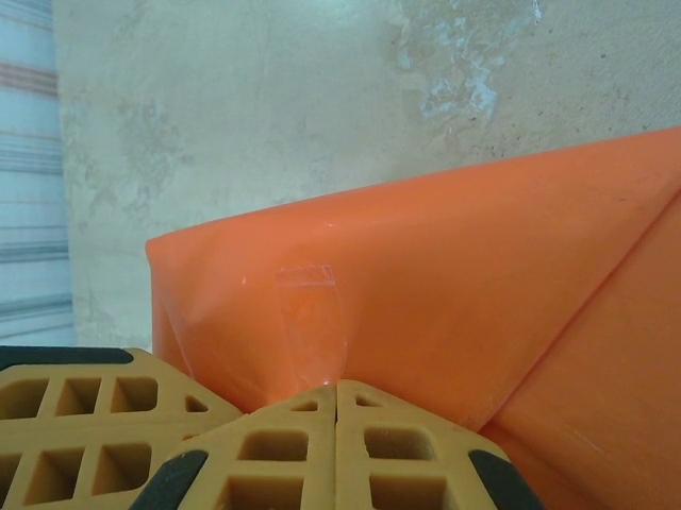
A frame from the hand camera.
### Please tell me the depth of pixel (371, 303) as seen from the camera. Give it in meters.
About 0.08m.

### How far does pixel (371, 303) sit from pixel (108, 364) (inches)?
About 3in.

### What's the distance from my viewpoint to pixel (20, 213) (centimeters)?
About 54cm.

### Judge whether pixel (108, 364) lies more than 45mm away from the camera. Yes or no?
Yes.

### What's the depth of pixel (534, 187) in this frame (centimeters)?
About 6cm.

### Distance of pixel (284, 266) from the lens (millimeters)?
About 95mm.

